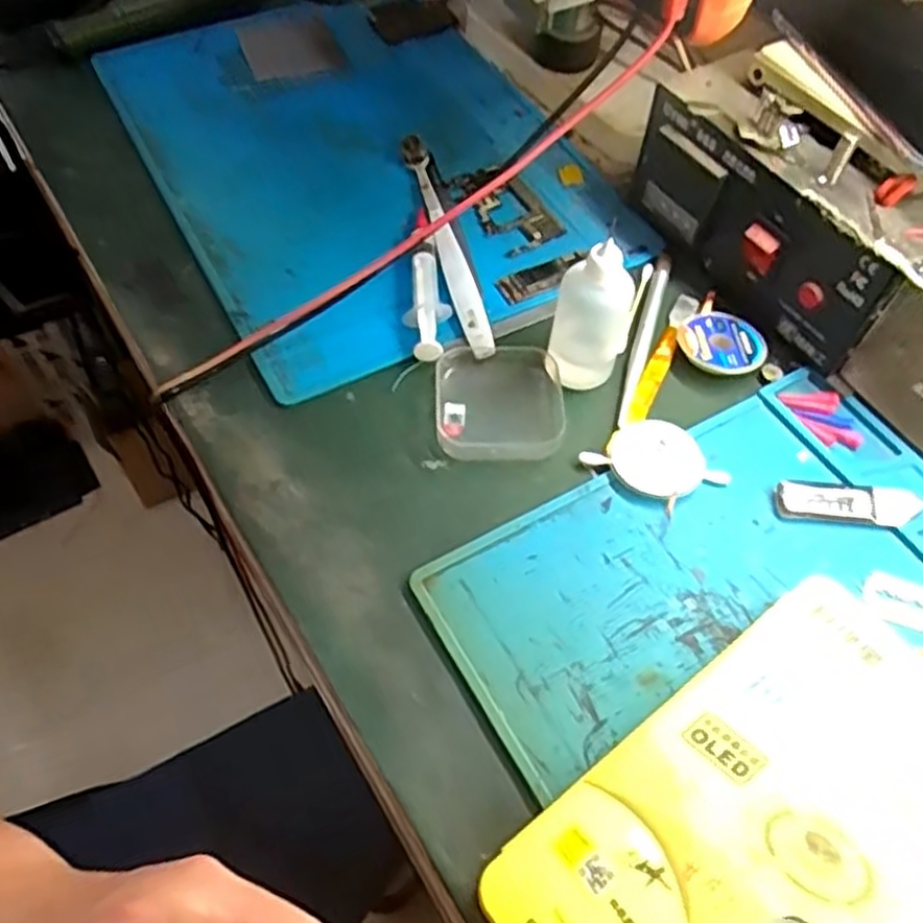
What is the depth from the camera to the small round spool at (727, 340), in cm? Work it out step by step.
Edge pixels: (678, 343), (766, 343)
Physical size across the view ≈ 4.7 cm
Size in pixels = 766 - 678 = 88 px
Focal length ≈ 790 px
Depth = focal length × physical size / size in pixels = 790 × 4.7 / 88 = 42.2 cm
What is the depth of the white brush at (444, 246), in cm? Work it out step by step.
Edge pixels: (410, 134), (486, 358)
Physical size across the view ≈ 13.7 cm
Size in pixels = √((486 - 410)² + (358 - 134)²) = 237 px
Depth = focal length × physical size / size in pixels = 790 × 13.7 / 237 = 45.7 cm
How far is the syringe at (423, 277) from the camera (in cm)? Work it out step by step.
Edge pixels: (419, 210), (434, 362)
Physical size across the view ≈ 8.5 cm
Size in pixels = √((434 - 419)² + (362 - 210)²) = 153 px
Depth = focal length × physical size / size in pixels = 790 × 8.5 / 153 = 43.9 cm
